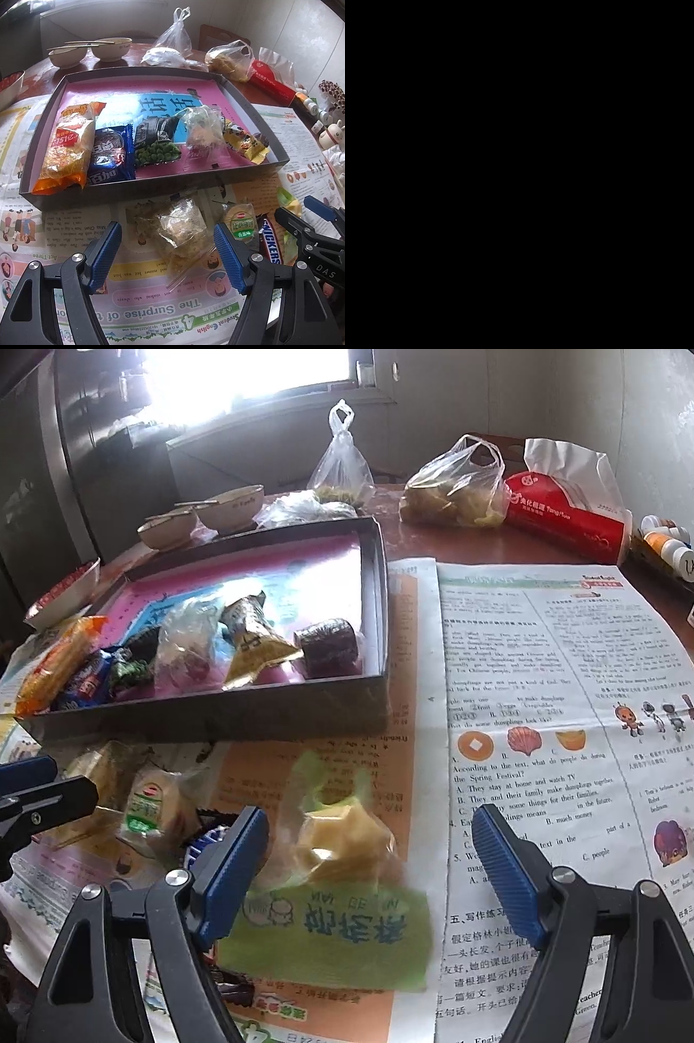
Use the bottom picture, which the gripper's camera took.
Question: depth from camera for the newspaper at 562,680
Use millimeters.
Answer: 176 mm

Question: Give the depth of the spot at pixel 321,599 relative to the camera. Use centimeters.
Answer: 23.7 cm

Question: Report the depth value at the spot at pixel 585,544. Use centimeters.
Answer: 29.0 cm

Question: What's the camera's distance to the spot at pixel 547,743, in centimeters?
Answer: 14.7 cm

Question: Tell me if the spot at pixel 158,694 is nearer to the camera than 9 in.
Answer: yes

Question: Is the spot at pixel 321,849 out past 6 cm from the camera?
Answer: yes

